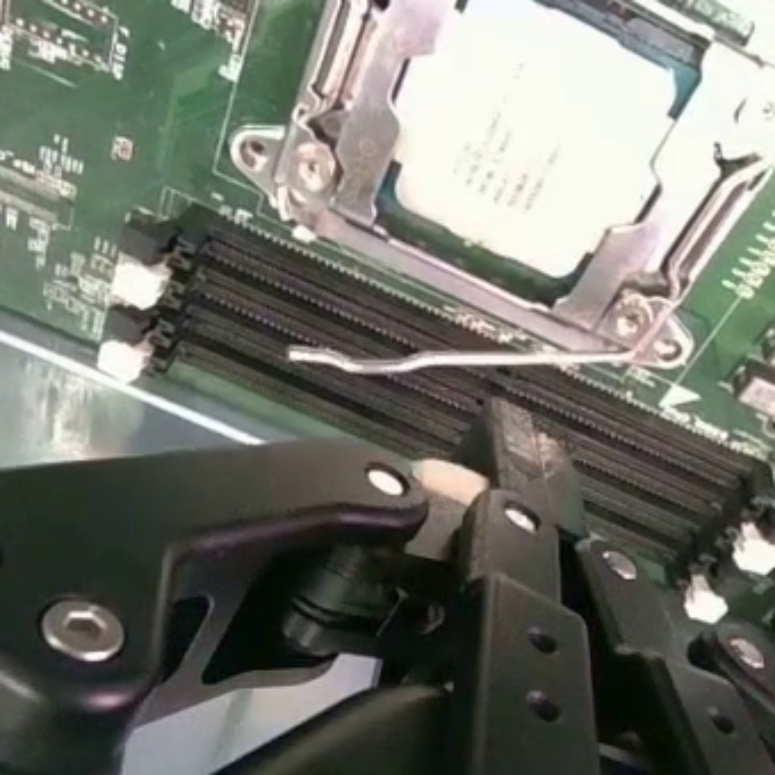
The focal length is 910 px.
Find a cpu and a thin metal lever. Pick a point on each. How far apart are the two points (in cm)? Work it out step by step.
Cpu: pixel (520, 131), depth ≈ 16.2 cm
Thin metal lever: pixel (454, 361), depth ≈ 20.3 cm
Difference in the image plane ≈ 3.7 cm
Depth difference = 20.3 − 16.2 = 4.1 cm
Distance = √(difference in the image plane² + depth difference²) = √(3.7² + 4.1²) = 5.5 cm
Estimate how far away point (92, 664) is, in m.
0.070
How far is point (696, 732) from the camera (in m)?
0.093
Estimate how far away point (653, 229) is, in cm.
17.2
